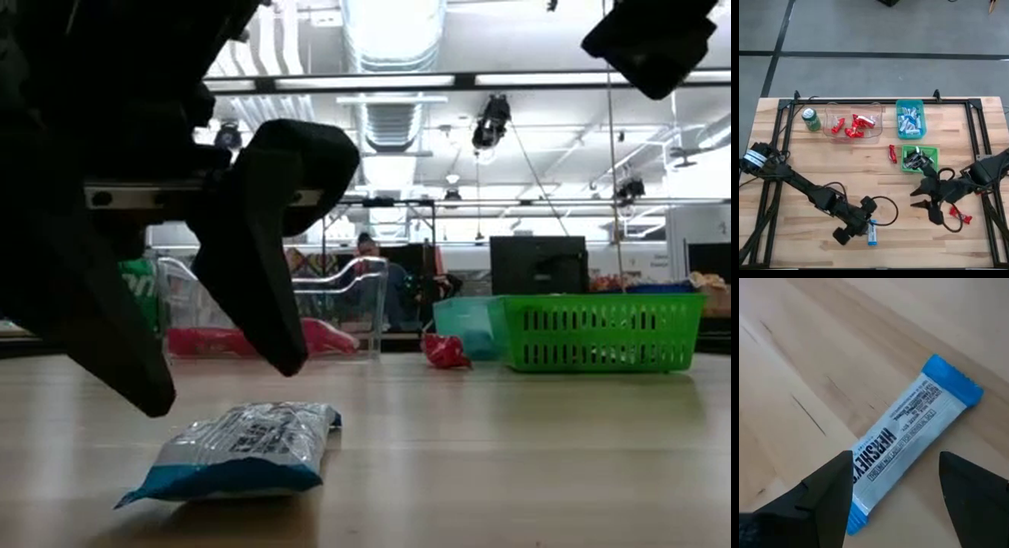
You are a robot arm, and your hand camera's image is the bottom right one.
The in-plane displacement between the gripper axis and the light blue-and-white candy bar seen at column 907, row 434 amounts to 5 mm to the right and 7 mm up.
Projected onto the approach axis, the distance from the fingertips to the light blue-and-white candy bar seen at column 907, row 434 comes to 13 mm.
